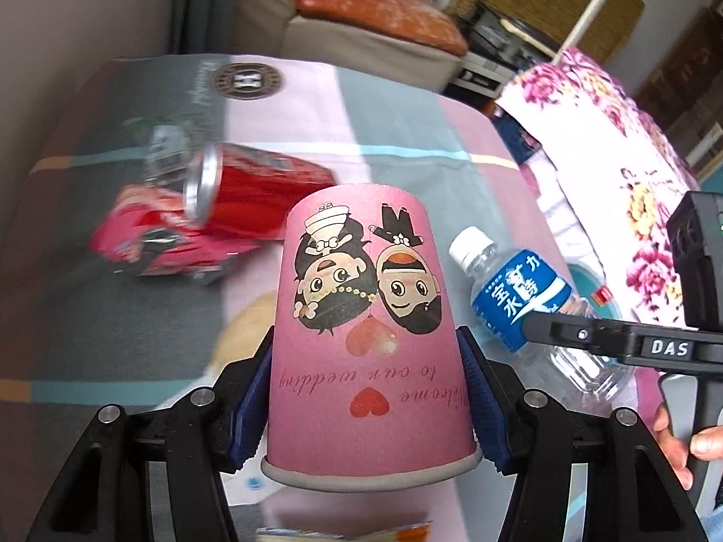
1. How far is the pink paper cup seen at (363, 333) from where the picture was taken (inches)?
3.1 in
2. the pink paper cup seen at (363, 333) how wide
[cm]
4.9 cm
